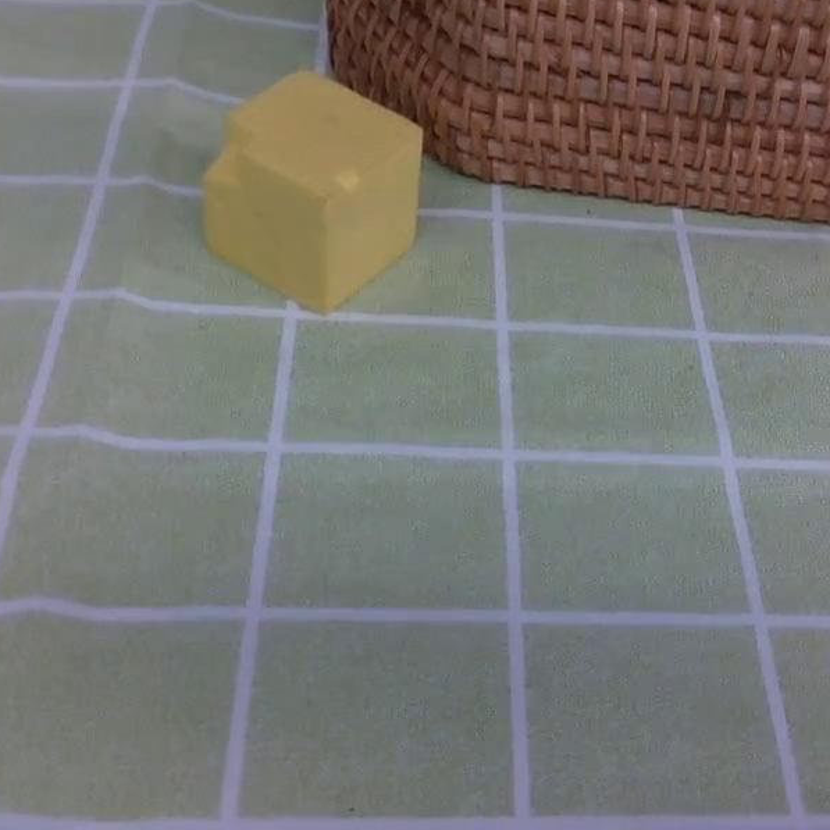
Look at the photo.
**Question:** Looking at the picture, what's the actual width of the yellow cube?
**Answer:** My estimate is 4.9cm.

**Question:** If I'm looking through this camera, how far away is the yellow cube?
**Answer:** Roughly 26.4cm from the viewpoint.

